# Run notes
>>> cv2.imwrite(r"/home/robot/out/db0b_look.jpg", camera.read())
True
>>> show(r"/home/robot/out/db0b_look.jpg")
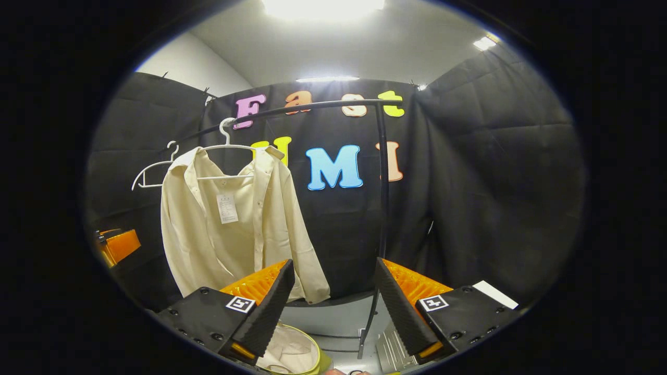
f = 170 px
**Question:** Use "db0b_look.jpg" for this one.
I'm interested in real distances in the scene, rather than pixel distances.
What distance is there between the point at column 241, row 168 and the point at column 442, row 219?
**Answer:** My estimate is 1355 mm.

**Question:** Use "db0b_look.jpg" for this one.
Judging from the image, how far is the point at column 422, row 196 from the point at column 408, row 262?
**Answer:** Looks like 623 mm.

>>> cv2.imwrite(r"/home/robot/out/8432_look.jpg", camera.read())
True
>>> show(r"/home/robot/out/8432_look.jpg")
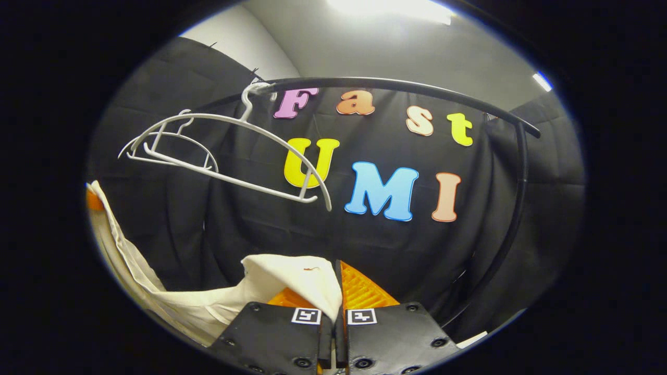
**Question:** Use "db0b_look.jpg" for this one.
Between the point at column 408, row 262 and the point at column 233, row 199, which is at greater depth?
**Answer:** Probably the point at column 408, row 262.

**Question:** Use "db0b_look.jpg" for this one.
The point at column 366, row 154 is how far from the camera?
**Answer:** Estimated at 1003 mm.

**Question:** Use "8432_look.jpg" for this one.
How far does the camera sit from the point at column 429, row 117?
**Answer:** Roughly 780 mm from the viewpoint.

